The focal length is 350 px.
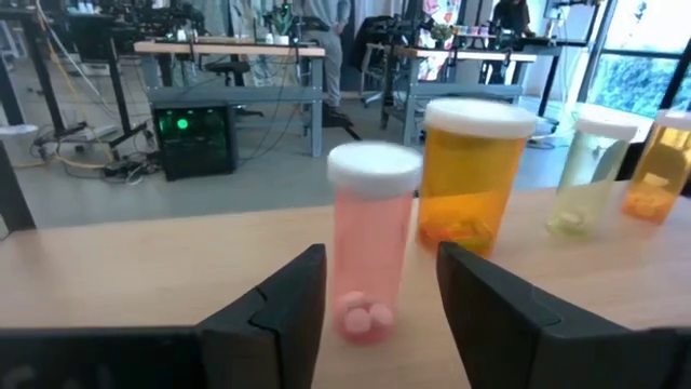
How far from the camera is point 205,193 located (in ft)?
7.481

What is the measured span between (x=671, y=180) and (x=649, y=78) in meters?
4.508

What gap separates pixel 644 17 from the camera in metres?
3.449

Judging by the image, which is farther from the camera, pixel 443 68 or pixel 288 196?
pixel 443 68

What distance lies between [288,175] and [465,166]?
2443mm

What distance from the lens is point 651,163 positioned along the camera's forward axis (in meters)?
0.206

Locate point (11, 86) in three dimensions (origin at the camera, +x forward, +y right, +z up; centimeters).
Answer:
(302.7, -294.8, 96.7)

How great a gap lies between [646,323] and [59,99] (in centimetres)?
428.5

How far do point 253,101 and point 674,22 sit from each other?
398.1cm

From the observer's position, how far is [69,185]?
7.807 feet

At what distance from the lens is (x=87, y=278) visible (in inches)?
5.49

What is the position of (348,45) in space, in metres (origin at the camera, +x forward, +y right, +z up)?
(3.567, -0.009, 1.554)

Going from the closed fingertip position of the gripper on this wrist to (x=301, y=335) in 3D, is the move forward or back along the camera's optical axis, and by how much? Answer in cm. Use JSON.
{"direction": "back", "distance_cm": 3.5}

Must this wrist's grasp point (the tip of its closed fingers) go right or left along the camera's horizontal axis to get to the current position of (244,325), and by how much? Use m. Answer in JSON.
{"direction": "left", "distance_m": 0.028}

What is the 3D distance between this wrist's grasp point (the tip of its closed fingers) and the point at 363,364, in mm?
34

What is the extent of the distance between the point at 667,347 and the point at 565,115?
463.0cm

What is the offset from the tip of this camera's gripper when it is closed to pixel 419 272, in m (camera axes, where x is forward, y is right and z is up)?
(0.045, 0.021, -0.014)

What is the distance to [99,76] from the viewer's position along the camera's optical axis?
330.7 centimetres

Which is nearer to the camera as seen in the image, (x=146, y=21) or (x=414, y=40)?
(x=146, y=21)

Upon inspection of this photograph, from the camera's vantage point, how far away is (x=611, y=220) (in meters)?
0.210

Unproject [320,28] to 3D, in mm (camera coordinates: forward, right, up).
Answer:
(2708, -225, 1315)

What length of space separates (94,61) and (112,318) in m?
3.654

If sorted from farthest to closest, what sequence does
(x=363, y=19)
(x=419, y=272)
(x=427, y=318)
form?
1. (x=363, y=19)
2. (x=419, y=272)
3. (x=427, y=318)

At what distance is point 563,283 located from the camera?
0.504 ft

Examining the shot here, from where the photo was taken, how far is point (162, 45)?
2320 millimetres

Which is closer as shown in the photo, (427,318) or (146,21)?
(427,318)

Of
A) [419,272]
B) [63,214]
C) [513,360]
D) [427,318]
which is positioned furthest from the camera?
[63,214]
